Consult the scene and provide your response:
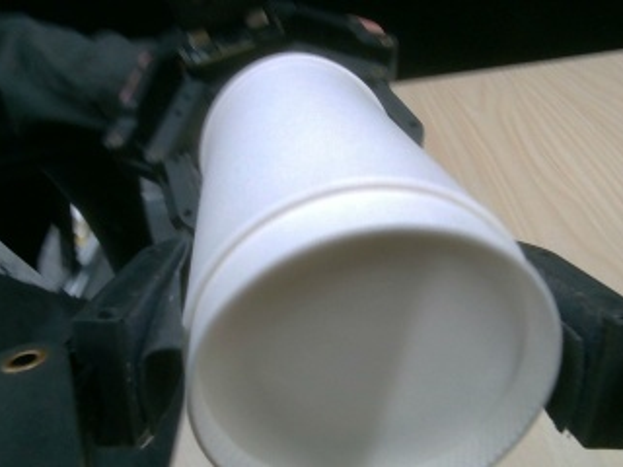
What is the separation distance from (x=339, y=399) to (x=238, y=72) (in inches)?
6.14

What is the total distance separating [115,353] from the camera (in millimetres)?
64

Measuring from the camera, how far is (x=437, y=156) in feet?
1.204

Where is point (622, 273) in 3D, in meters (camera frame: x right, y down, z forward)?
(0.191, 0.025, 0.264)

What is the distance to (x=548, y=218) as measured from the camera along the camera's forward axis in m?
0.302

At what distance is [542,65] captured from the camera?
44.9 cm

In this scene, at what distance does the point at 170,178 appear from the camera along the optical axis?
0.155m

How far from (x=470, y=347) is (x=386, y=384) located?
16 mm

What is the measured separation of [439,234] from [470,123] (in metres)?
0.371

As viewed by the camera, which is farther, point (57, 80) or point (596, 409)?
point (57, 80)

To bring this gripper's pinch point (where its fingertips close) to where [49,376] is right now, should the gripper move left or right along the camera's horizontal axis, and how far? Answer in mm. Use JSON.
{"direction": "left", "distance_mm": 43}

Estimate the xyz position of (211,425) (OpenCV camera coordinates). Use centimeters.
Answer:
(-1.8, 3.4, 7.3)

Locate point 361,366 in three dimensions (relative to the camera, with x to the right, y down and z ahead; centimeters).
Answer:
(0.9, 2.3, 7.4)

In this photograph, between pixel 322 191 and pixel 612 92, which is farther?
pixel 612 92

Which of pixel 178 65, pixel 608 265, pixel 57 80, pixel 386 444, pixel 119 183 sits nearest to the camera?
pixel 386 444

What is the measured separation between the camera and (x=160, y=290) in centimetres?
7.7

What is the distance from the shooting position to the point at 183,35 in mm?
192

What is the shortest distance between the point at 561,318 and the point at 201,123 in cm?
14.7

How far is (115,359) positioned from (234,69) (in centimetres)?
15.4

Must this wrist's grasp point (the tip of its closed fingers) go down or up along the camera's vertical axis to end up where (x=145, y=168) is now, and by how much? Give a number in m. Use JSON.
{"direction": "up", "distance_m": 0.035}

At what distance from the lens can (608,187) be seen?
0.315 metres

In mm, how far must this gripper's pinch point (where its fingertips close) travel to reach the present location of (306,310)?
45

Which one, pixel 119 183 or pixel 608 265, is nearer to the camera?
pixel 608 265

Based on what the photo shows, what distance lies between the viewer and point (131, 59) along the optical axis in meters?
0.290

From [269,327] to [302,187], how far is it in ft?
0.077

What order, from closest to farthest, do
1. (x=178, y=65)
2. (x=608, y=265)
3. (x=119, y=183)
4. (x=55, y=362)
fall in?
1. (x=55, y=362)
2. (x=178, y=65)
3. (x=608, y=265)
4. (x=119, y=183)

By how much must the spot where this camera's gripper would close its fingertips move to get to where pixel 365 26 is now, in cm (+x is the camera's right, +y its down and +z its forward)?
(1.8, -10.1, 7.6)
